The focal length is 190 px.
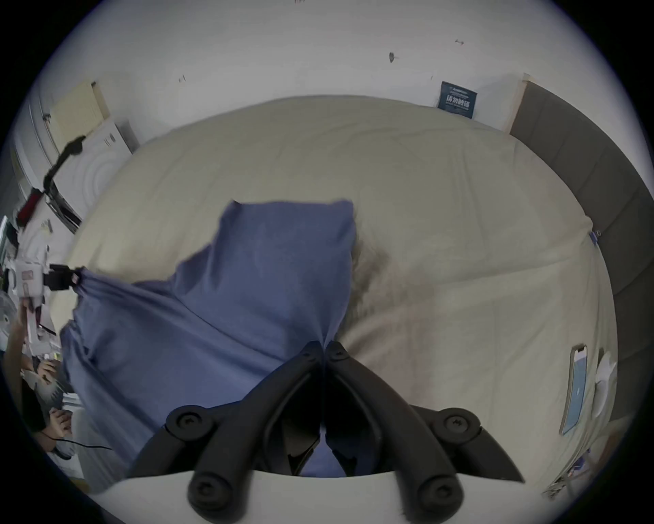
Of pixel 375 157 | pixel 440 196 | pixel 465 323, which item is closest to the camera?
pixel 465 323

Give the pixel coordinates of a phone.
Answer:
[575,386]

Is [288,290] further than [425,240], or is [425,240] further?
[425,240]

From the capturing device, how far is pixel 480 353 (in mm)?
141

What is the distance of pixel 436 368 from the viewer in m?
0.144

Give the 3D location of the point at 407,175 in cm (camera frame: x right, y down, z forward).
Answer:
(12.6, -13.6, 26.7)

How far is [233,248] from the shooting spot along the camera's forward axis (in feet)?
0.684

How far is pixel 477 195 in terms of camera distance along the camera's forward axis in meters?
0.236

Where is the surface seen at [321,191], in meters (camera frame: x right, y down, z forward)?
(-0.009, -0.102, 0.265)

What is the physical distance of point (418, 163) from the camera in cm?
28.2

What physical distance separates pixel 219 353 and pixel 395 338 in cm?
17.1

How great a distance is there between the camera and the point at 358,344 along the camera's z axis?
0.166 m

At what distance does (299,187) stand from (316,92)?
2.333ft

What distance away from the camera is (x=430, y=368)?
145 millimetres

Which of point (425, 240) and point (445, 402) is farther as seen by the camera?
point (425, 240)

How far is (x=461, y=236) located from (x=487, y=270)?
2.12 inches

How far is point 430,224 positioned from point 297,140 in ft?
1.059

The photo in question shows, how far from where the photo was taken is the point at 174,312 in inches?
7.06
